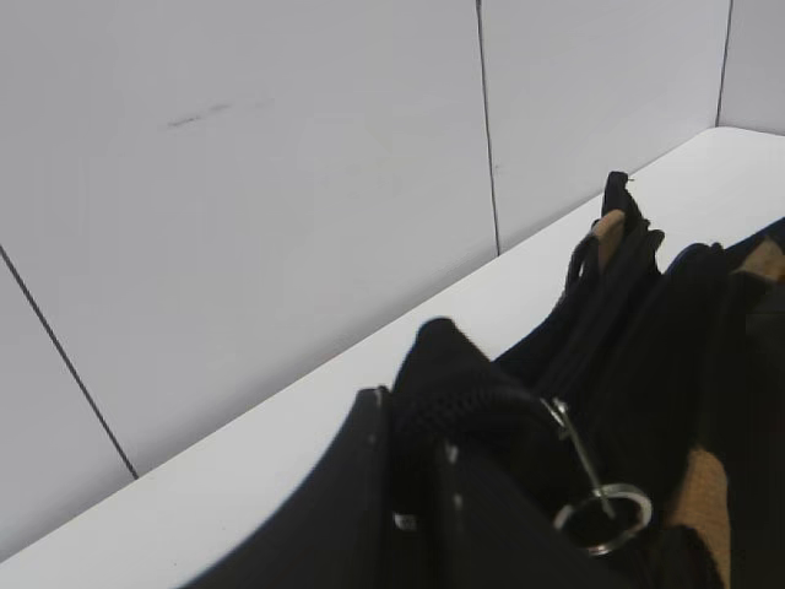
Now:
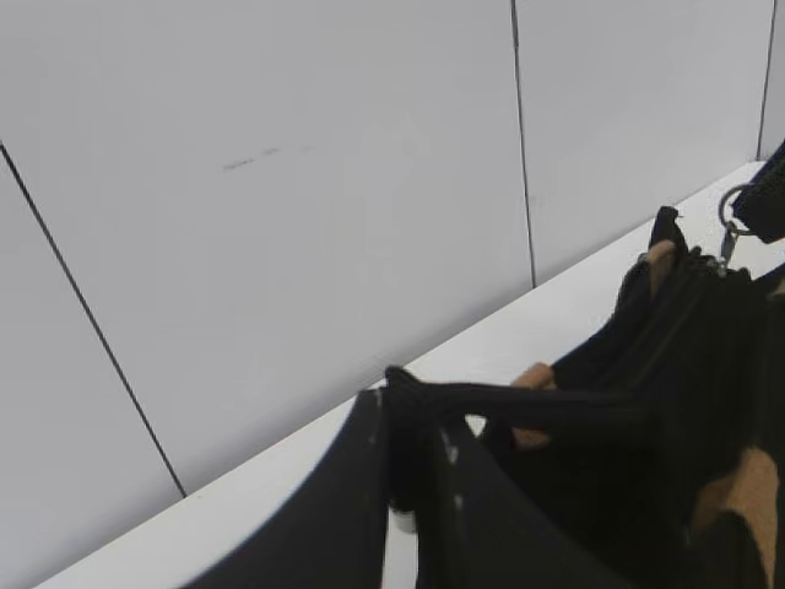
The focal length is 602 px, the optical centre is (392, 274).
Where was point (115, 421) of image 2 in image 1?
[57, 402]
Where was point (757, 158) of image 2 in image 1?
[716, 124]
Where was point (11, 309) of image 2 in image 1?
out of view
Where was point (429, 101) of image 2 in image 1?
[387, 60]
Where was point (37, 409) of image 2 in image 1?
out of view
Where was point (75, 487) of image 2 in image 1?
[16, 472]
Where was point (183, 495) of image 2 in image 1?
[134, 476]
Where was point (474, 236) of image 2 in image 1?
[436, 204]
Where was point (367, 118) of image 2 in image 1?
[321, 78]
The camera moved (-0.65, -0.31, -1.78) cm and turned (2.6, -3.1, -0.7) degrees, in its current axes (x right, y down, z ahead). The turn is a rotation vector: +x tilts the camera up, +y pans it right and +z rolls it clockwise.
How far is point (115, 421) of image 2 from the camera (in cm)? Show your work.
Same point in image 1: (57, 402)
Lens distortion: small
With the camera's turn undone = (57, 402) rotated by (-2.6, 3.1, 0.7) degrees = (94, 423)
Parallax in x = 94 - 115 = -21 px
Pixels from centre = 94 - 392 = -298 px
Depth = (focal length * move right - pixels from centre * move ahead) / parallax = (602 * (-0.65) - (-298) * (-1.78)) / (-21) = (-391.3 - 530.44) / (-21) = -921.74 / (-21) = 43.9 cm
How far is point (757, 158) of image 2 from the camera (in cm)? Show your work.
Same point in image 1: (716, 124)
Lens distortion: small
With the camera's turn undone = (716, 124) rotated by (-2.6, 3.1, 0.7) degrees = (757, 153)
Parallax in y = 153 - 158 = -5 px, too small to triangulate
Depth by eye: about 81.9 cm
